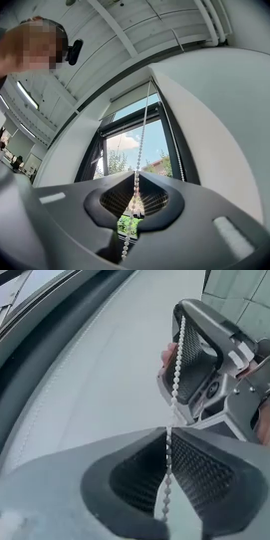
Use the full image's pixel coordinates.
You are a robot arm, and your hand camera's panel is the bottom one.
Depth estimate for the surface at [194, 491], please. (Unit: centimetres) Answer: Along the camera's viewing axis, the surface at [194, 491] is 9.5 cm out.
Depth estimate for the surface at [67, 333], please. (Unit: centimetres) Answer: Along the camera's viewing axis, the surface at [67, 333] is 25.5 cm out.
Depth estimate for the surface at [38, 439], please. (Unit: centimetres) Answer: Along the camera's viewing axis, the surface at [38, 439] is 22.0 cm out.
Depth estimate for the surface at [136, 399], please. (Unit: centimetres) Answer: Along the camera's viewing axis, the surface at [136, 399] is 23.1 cm out.
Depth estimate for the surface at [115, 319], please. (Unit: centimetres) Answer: Along the camera's viewing axis, the surface at [115, 319] is 28.8 cm out.
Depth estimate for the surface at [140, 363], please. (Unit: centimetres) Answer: Along the camera's viewing axis, the surface at [140, 363] is 25.0 cm out.
